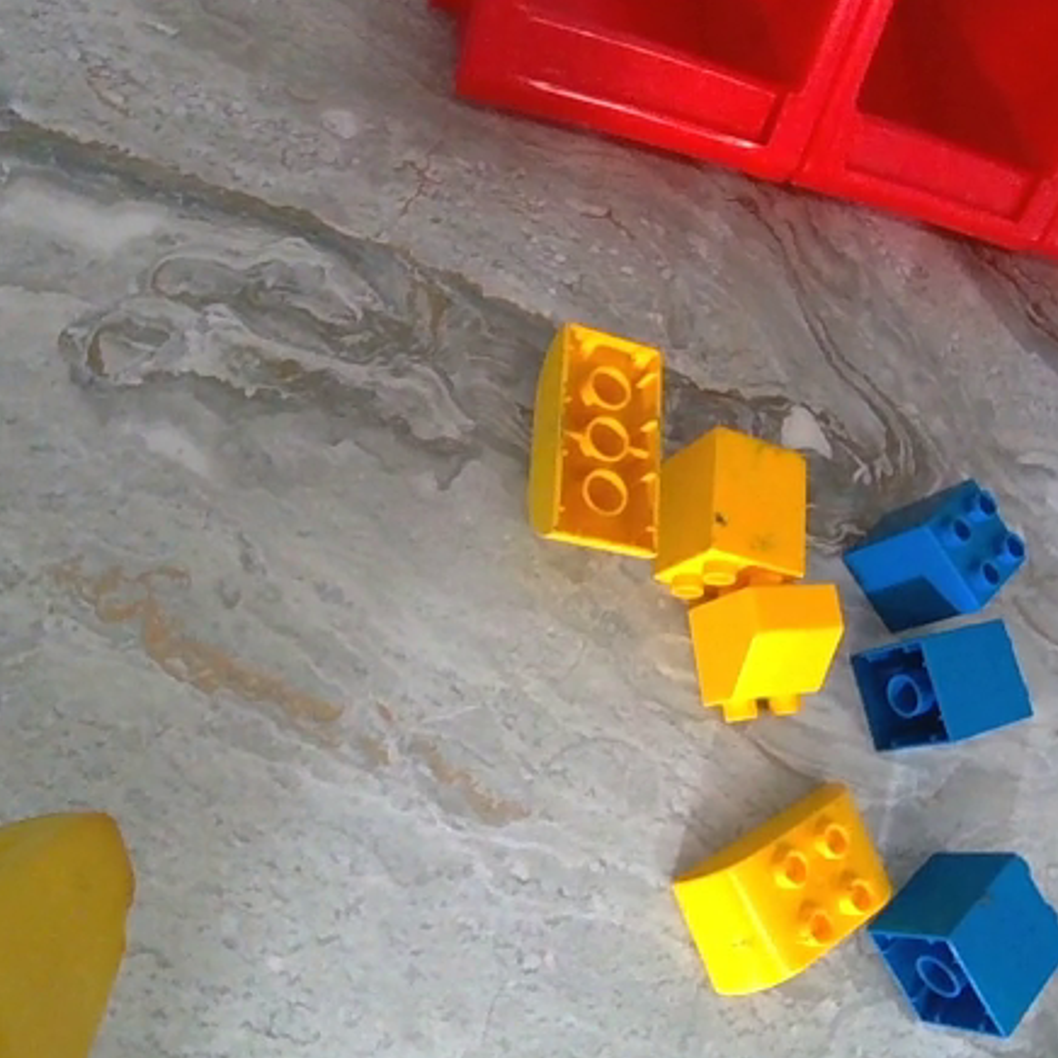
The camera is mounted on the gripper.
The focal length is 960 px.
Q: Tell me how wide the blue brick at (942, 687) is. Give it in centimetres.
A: 3 centimetres
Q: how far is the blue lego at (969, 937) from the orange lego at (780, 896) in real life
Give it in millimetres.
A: 56 millimetres
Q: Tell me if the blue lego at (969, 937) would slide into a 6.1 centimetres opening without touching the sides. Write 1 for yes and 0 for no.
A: 1
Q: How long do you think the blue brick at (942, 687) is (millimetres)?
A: 48 millimetres
